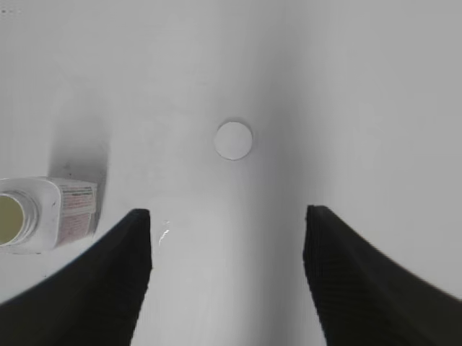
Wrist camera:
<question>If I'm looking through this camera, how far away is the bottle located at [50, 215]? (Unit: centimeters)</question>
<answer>26.5 centimeters.</answer>
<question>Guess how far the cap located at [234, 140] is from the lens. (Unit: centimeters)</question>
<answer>36.0 centimeters.</answer>
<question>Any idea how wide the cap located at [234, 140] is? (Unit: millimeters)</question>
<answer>38 millimeters.</answer>
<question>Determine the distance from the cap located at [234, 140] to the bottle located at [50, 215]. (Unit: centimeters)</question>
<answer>17.8 centimeters.</answer>
